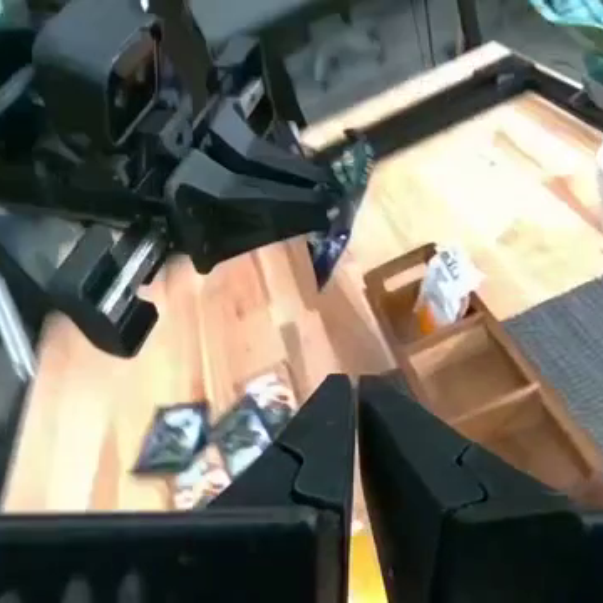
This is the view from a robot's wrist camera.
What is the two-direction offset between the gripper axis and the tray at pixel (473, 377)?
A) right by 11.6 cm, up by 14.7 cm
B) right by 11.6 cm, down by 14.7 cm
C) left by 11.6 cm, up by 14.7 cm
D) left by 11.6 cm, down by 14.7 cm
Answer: B
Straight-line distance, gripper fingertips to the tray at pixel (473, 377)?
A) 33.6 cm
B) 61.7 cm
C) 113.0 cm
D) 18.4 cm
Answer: A
